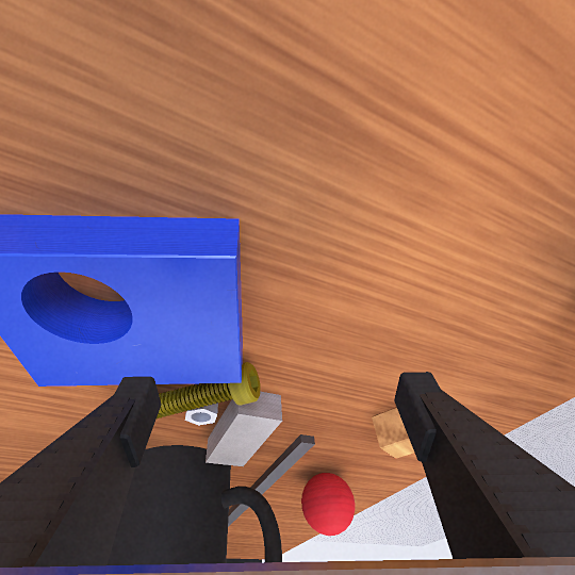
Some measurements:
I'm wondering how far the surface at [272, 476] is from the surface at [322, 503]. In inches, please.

roughly 1.6 inches

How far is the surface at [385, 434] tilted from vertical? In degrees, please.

roughly 0 degrees

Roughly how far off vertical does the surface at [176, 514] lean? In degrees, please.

roughly 0 degrees

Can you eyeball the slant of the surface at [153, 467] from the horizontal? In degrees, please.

roughly 90 degrees

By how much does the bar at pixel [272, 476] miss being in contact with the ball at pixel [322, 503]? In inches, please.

roughly 0.8 inches

